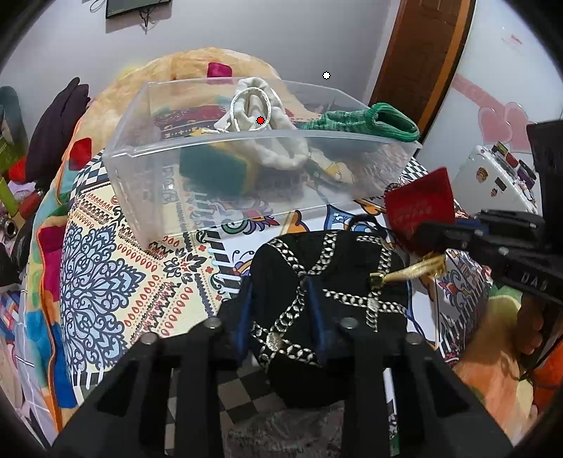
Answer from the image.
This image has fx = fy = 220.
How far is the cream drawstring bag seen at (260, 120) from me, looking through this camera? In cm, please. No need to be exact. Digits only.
15
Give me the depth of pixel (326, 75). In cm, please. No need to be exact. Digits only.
154
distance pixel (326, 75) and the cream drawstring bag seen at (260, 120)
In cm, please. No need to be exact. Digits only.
191
